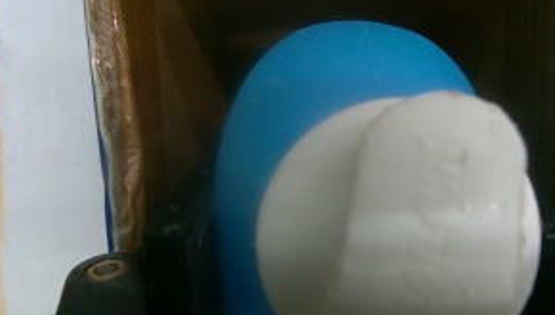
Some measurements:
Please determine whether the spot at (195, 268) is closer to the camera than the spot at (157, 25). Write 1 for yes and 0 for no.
1
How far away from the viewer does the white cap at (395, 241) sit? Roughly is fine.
approx. 56 mm
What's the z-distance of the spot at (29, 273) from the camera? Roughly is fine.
approx. 260 mm
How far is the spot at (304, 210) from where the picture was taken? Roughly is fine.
approx. 63 mm
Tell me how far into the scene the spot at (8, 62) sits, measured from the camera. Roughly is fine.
approx. 253 mm
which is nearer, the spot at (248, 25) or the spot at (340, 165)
the spot at (340, 165)
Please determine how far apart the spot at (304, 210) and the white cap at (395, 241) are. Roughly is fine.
approx. 14 mm
